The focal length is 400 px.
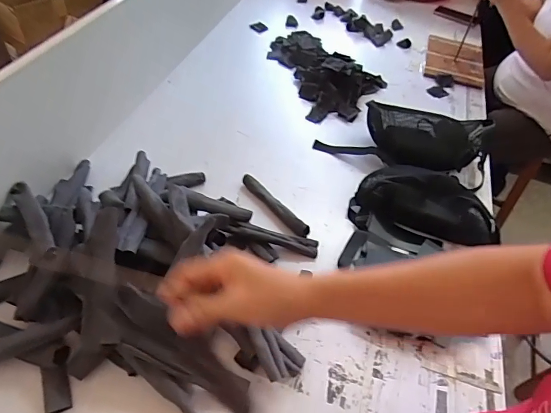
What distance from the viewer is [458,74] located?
1.26m

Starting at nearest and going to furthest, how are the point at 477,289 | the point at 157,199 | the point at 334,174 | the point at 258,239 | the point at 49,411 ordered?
the point at 477,289 < the point at 49,411 < the point at 157,199 < the point at 258,239 < the point at 334,174

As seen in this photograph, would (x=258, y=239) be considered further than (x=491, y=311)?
Yes

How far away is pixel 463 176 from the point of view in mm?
952

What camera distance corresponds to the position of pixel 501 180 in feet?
5.92

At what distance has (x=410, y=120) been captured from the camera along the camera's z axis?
980 millimetres

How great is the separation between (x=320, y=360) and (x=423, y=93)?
0.87 m

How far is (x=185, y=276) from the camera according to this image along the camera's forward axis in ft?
1.20

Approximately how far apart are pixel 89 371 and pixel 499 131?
3.608 feet

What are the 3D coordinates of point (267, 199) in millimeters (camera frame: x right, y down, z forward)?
(-16, -14, 827)

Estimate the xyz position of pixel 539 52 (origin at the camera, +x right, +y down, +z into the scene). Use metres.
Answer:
(0.721, -0.421, 1.098)

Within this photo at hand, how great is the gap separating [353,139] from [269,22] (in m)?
0.64

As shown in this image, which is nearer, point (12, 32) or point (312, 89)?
point (312, 89)

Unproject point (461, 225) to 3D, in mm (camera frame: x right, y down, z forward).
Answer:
(377, 38, 815)

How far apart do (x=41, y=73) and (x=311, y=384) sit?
40.97 inches

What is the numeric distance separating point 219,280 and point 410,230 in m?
0.57

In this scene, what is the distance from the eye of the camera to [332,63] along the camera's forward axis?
3.596ft

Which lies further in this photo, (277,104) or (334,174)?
(277,104)

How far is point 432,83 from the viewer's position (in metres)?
1.19

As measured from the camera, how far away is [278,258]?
0.74 meters

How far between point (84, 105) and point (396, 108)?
2.793 feet

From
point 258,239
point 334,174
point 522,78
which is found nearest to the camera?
point 258,239

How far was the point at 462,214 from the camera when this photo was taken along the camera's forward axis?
2.638 ft
